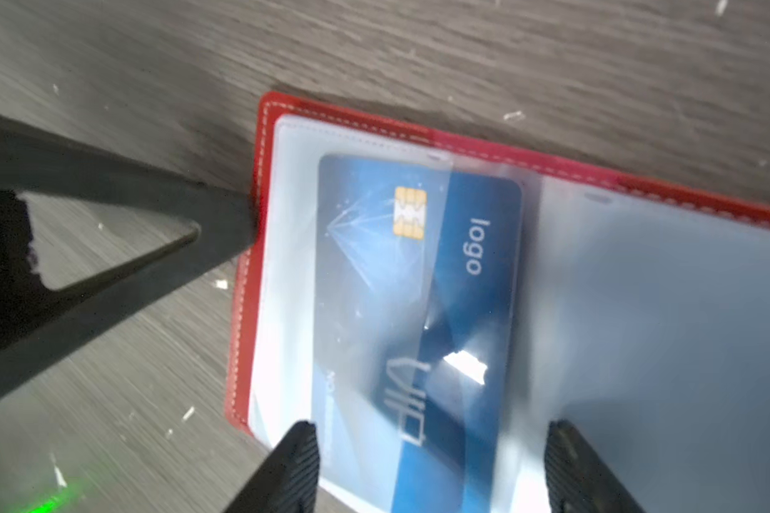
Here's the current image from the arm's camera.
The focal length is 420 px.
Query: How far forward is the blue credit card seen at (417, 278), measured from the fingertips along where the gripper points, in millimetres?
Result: 20 millimetres
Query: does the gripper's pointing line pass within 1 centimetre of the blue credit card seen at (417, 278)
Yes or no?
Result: no
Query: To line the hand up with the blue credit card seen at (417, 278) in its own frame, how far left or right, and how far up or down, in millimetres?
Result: left: 7 millimetres; up: 27 millimetres
